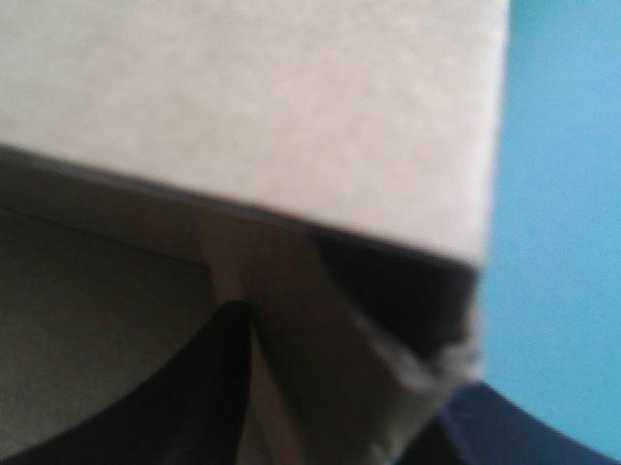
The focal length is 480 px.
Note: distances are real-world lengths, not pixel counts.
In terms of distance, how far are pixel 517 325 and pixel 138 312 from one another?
18.5 cm

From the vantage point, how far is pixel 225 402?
0.092m

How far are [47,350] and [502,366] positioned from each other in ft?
0.691

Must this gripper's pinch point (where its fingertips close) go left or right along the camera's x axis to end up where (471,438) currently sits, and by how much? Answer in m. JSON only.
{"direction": "right", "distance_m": 0.021}

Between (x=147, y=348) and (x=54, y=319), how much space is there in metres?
0.048

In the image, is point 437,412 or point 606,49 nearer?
point 437,412

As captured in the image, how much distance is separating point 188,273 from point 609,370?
0.207 metres

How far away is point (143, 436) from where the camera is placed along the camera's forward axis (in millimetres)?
65

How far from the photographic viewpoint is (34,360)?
0.219m

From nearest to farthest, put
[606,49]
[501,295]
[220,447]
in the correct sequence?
[220,447] → [501,295] → [606,49]

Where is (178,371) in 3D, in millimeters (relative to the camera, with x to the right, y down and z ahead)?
(-23, 28, 85)

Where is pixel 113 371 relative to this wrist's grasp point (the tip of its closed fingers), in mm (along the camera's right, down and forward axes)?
(-90, 41, 95)

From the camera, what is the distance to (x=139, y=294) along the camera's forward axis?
238 mm

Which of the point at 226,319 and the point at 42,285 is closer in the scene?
the point at 226,319

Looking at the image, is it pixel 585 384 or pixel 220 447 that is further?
pixel 585 384

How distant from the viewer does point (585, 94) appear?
12.83 inches

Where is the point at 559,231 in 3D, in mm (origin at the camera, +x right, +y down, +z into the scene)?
(138, 12, 267)

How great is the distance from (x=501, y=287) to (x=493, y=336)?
28 mm

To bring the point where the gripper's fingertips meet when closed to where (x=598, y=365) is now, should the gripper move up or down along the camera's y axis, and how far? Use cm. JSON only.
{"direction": "down", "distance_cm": 4.1}

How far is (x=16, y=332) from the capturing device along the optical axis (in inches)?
8.90

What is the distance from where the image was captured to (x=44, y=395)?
0.212 metres

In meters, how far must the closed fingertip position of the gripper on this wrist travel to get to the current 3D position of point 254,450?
0.109

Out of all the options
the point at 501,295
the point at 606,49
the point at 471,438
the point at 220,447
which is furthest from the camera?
the point at 606,49

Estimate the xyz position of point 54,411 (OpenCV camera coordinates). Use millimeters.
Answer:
(-110, 87, 209)

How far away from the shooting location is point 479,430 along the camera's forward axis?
2.69 inches

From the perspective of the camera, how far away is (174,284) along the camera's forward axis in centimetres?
24.2

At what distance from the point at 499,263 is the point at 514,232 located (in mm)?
23
